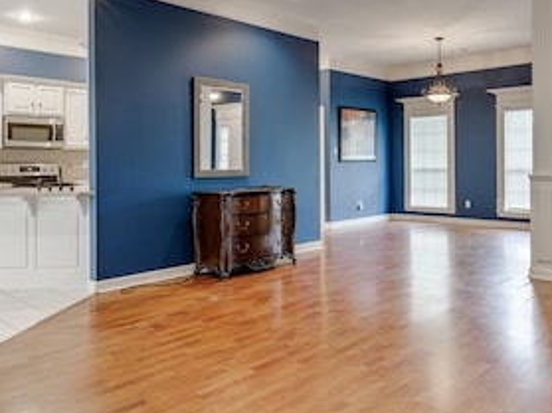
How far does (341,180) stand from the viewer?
365 inches

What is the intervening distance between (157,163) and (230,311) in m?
1.77

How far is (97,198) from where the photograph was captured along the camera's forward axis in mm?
4806

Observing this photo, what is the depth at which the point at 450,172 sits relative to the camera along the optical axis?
936 cm

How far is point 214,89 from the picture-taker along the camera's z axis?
18.3ft

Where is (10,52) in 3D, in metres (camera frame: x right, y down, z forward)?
(-3.49, -2.07, 7.17)

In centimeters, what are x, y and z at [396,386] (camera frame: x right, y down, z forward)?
(62, 91, 275)

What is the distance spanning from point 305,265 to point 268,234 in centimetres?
67

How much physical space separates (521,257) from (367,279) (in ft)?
7.18

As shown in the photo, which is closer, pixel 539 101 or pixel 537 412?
pixel 537 412

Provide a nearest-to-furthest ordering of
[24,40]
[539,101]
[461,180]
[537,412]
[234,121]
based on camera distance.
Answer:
[537,412] → [539,101] → [234,121] → [24,40] → [461,180]

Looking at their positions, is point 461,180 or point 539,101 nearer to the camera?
point 539,101

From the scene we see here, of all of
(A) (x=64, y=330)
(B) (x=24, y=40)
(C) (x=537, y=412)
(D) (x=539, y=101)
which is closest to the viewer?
(C) (x=537, y=412)

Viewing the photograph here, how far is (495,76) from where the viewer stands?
8.63m

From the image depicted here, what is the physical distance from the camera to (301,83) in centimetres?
656

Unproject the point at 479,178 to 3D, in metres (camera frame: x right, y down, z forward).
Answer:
(3.55, -0.50, 8.96)

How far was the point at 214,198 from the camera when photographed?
5.22m

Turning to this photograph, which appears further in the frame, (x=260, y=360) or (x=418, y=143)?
(x=418, y=143)

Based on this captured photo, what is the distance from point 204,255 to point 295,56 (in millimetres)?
2761

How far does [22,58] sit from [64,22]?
3.27 ft

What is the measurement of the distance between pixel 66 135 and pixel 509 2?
6022 millimetres

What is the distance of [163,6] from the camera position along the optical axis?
510 centimetres

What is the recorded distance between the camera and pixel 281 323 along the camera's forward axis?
12.7 ft
